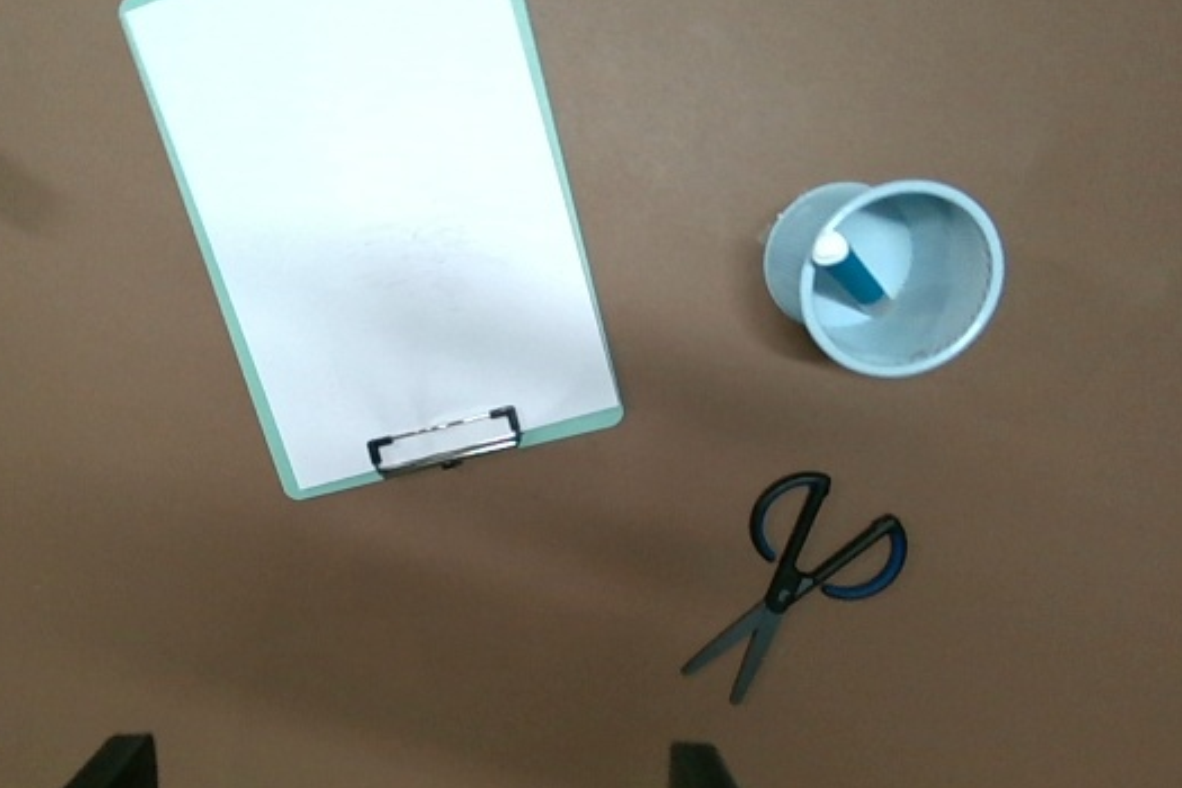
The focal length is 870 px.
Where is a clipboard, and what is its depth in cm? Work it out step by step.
Pixel: (345, 86)
Opposite edges: (199, 240), (559, 150)
Size in pixels = sqrt((559 - 199)^2 + (240 - 150)^2) = 371 px
Physical size: about 22.1 cm
Depth = focal length * physical size / size in pixels = 870 * 22.1 / 371 = 51.8 cm
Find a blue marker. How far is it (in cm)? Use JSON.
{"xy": [829, 255], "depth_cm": 38.0}
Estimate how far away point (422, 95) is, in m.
0.488
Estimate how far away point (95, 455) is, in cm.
57.5
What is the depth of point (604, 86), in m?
0.478
